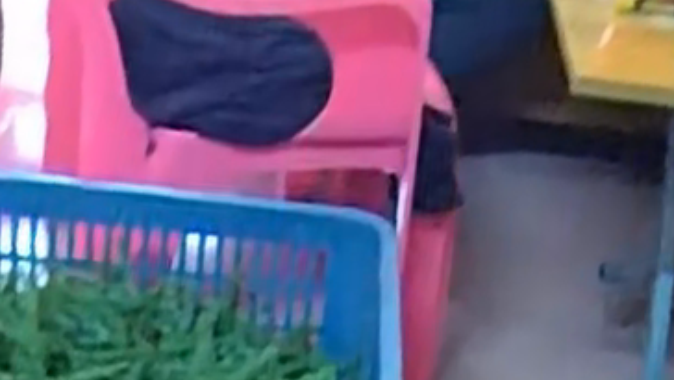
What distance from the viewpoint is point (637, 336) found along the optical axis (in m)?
1.44

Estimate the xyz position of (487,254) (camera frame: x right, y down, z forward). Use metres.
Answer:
(0.190, 0.081, 1.608)

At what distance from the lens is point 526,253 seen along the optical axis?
1.59 m

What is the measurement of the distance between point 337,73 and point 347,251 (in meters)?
0.16

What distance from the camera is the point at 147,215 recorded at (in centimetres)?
107.9

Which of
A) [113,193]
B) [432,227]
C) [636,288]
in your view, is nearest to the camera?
[113,193]

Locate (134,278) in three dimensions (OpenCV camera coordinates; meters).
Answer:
(-0.175, 0.076, 1.109)

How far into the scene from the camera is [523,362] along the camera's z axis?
1461 mm

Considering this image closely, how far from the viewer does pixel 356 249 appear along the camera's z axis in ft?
3.51

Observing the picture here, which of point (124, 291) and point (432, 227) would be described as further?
point (432, 227)

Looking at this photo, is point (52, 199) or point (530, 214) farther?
point (530, 214)

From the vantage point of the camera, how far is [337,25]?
106.9 cm

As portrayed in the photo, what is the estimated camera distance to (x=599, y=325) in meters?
1.47

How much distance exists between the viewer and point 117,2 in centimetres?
130.1

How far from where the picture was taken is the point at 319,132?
1.15 meters

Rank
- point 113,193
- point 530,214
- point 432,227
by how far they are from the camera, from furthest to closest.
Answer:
point 530,214 > point 432,227 > point 113,193

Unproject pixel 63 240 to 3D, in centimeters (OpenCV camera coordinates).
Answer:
(-23.5, 4.3, 110.6)

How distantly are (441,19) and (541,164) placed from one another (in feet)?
0.88

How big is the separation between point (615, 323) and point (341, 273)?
48.2cm

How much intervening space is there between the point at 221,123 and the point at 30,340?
0.35 m

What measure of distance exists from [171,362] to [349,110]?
271 mm

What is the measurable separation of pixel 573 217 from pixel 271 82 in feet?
1.70

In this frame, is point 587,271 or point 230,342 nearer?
point 230,342
